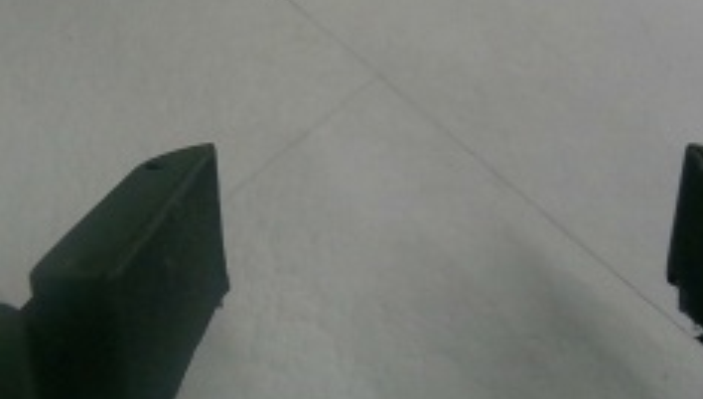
Q1. Can you see whether point (43, 361) or point (281, 230) is farther from the camera? Answer in a sentence.
A1. Out of point (43, 361) and point (281, 230), the one further from the camera is point (281, 230).

Q2. How far off is point (269, 4) from whoever took this picture? Answer in a sentence.
A2. Measured from the camera, point (269, 4) is 16.5cm away.

Q3. How far from the camera would you say point (230, 349) is? Answer in a sentence.
A3. Along the camera's viewing axis, point (230, 349) is 12.9cm out.

Q4. What's the range from the camera to point (218, 135)? Answer in a sentence.
A4. The distance from the camera to point (218, 135) is 14.9cm.

Q5. Where along the depth axis is point (481, 388), counting from the camera? Answer in a sentence.
A5. Point (481, 388) has a depth from the camera of 12.3cm.

Q6. Estimate how far from the lens point (159, 248) is. Answer in a sentence.
A6. Seen from the camera, point (159, 248) lies at a depth of 7.6cm.

Q7. Measure point (159, 248) to point (43, 361), straight line. Answer in a sentence.
A7. The actual distance between point (159, 248) and point (43, 361) is close to 1.6cm.

